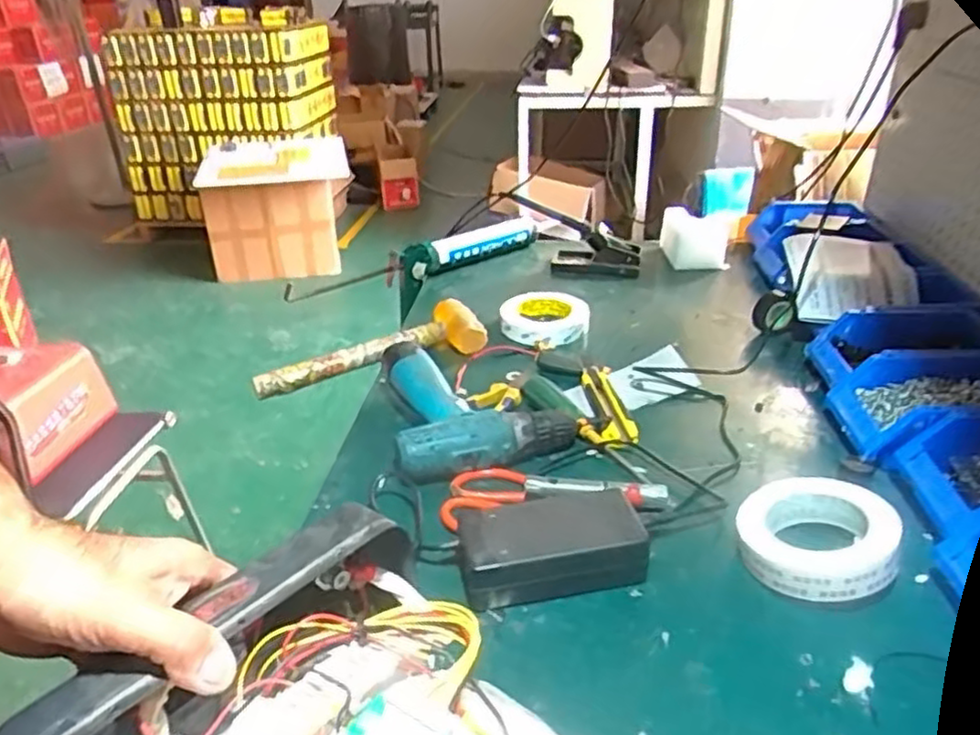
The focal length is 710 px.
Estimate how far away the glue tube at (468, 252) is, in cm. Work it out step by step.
Edges: (401, 267), (536, 231)
Physical size ≈ 24.2 cm
Size in pixels = sqrt((536 - 401)^2 + (267 - 231)^2) = 140 px
Depth = focal length * physical size / size in pixels = 710 * 24.2 / 140 = 122.7 cm
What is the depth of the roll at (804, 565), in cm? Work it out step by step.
Edges: (736, 534), (903, 534)
Physical size ≈ 14.0 cm
Size in pixels = 903 - 736 = 167 px
Depth = focal length * physical size / size in pixels = 710 * 14.0 / 167 = 59.5 cm
